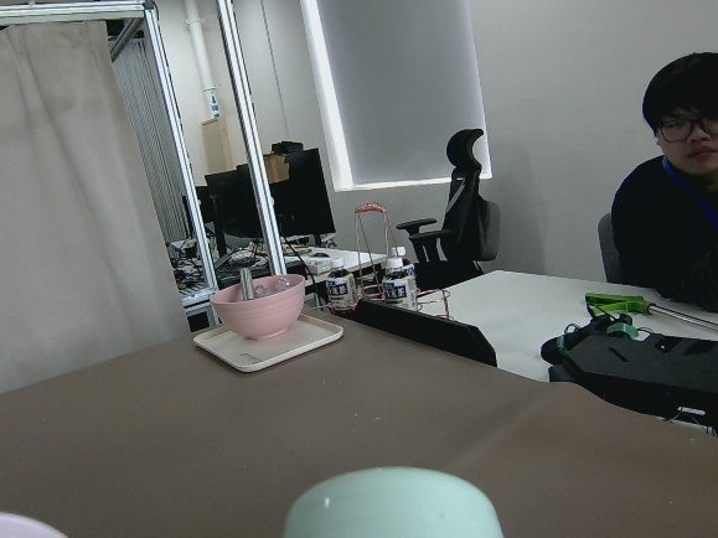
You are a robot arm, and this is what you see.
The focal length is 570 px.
> does point column 170, row 357 sit further than 2000 mm away from the lens
Yes or no?
No.
> Could you estimate how far point column 199, row 383 is from the camera, in millimetres? Tell me briefly.
Maybe 990 mm.
> Point column 569, row 58 is how far from the camera, in millimetres? Answer in a sentence.
It's 2733 mm away.
> Which is farther from the spot the photo was taken from, point column 262, row 352 or point column 470, row 489? Tell me briefly.
Point column 262, row 352, I'd say.
